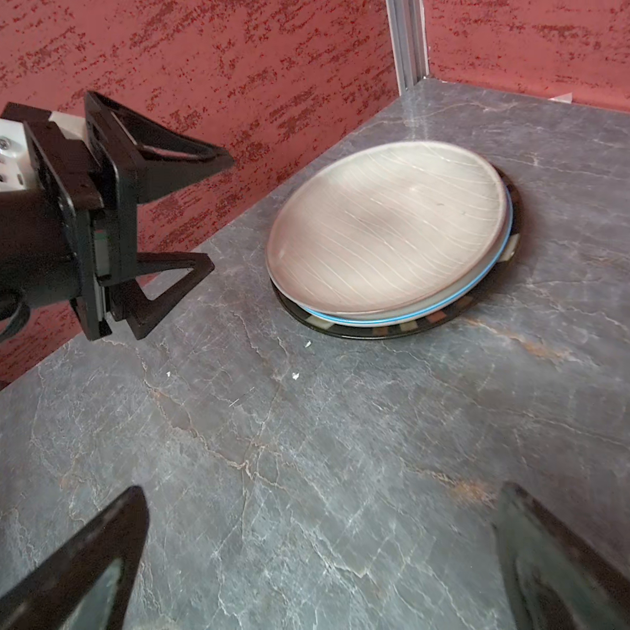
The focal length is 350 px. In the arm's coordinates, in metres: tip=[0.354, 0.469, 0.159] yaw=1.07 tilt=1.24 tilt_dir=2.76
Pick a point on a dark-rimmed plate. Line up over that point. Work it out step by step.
Dark-rimmed plate: at (422, 326)
Going straight down, the gripper lands at: (399, 583)
Offset right in the picture ≈ 0.044 m
Offset up in the picture ≈ 0.132 m
Picture right, in the arm's axes = (cos(yaw), sin(yaw)) = (cos(1.07), sin(1.07)) = (0.480, 0.877)
Picture up, in the arm's axes = (-sin(yaw), cos(yaw)) = (-0.877, 0.480)
Move = offset right × picture right + offset up × picture up = 0.044 × (0.480, 0.877) + 0.132 × (-0.877, 0.480) = (-0.095, 0.102) m
Target = tip + move = (0.354, 0.469) + (-0.095, 0.102) = (0.259, 0.571) m
Distance to move = √((-0.095)² + 0.102²) = 0.139 m
Already lined up (within 0.02 m)? 0.139 ≥ 0.02, so no
